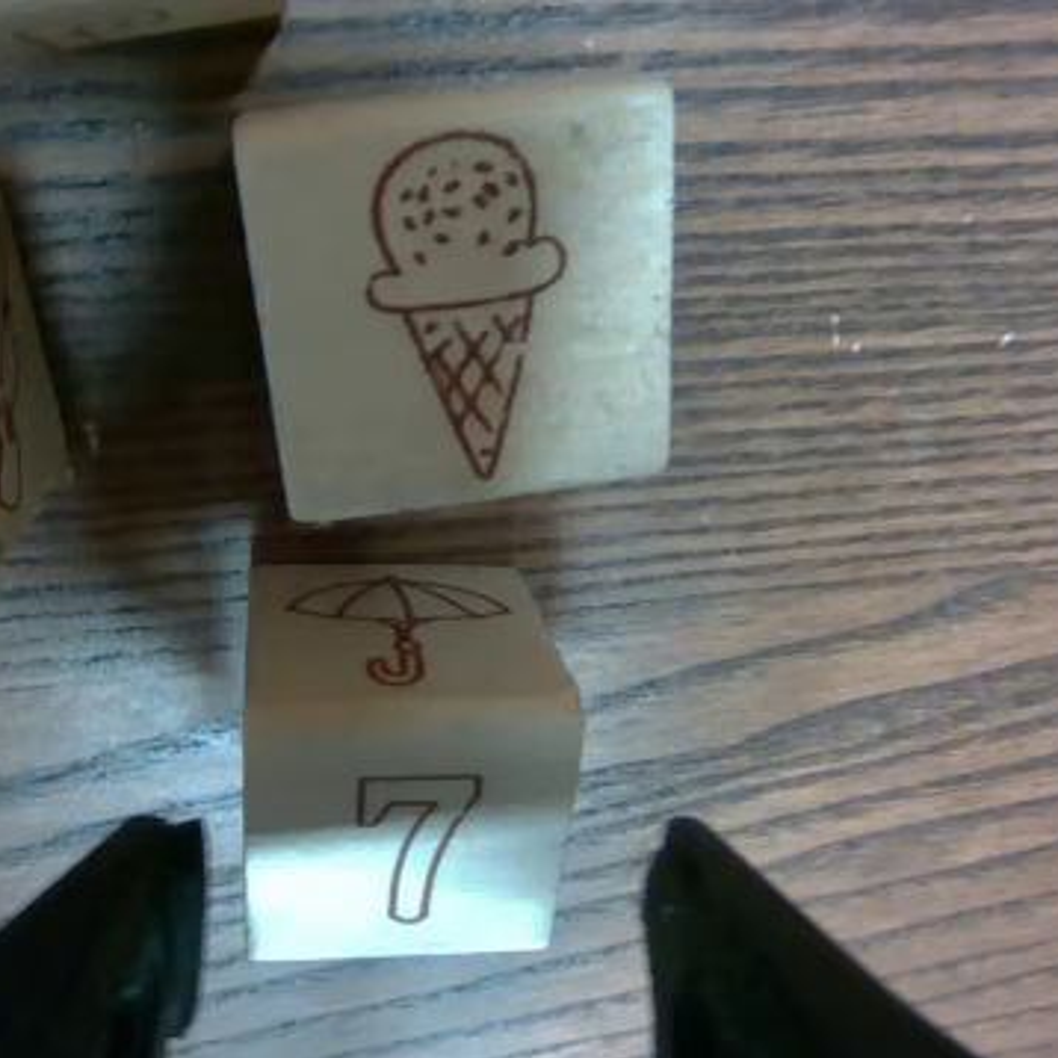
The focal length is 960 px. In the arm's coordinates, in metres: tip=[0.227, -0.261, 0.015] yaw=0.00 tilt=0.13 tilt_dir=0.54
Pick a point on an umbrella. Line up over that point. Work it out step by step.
Umbrella: pixel (406, 755)
Spot straight below the gripper: (384, 875)
Offset right in the picture ≈ 0.001 m
Offset up in the picture ≈ 0.017 m
Picture right, in the arm's axes = (cos(yaw), sin(yaw)) = (cos(0.00), sin(0.00)) = (1.000, 0.000)
Picture up, in the arm's axes = (-sin(yaw), cos(yaw)) = (0.000, 1.000)
Move = offset right × picture right + offset up × picture up = 0.001 × (1.000, 0.000) + 0.017 × (0.000, 1.000) = (0.001, 0.017) m
Goal = tip + move = (0.227, -0.261) + (0.001, 0.017) = (0.228, -0.244) m
Length of the move = √(0.001² + 0.017²) = 0.017 m
Lined up to begin with (within 0.02 m)? 0.017 < 0.02, so yes
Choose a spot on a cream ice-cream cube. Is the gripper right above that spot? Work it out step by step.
Cream ice-cream cube: pixel (456, 297)
Spot straight below the gripper: (384, 875)
Offset right in the picture ≈ 0.004 m
Offset up in the picture ≈ 0.057 m
Picture right, in the arm's axes = (cos(yaw), sin(yaw)) = (cos(0.00), sin(0.00)) = (1.000, 0.000)
Picture up, in the arm's axes = (-sin(yaw), cos(yaw)) = (0.000, 1.000)
Move = offset right × picture right + offset up × picture up = 0.004 × (1.000, 0.000) + 0.057 × (0.000, 1.000) = (0.004, 0.057) m
Goal = tip + move = (0.227, -0.261) + (0.004, 0.057) = (0.231, -0.204) m
Length of the move = √(0.004² + 0.057²) = 0.057 m
Lined up (within 0.02 m)? 0.057 ≥ 0.02, so no
